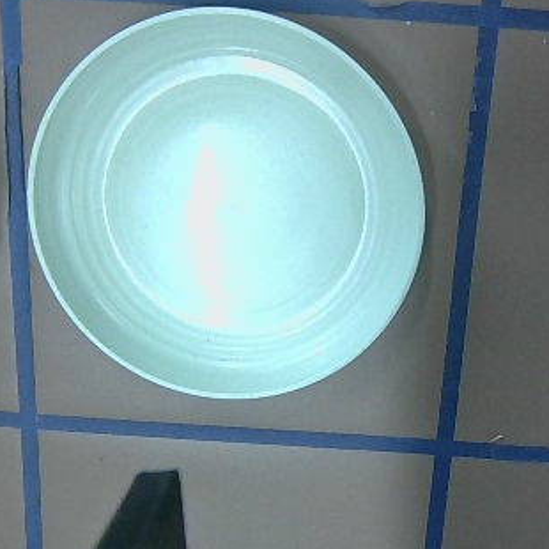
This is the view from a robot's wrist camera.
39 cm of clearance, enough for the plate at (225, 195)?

Yes.

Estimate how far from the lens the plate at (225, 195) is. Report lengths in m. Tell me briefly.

The camera sees the plate at (225, 195) at a depth of 0.428 m.

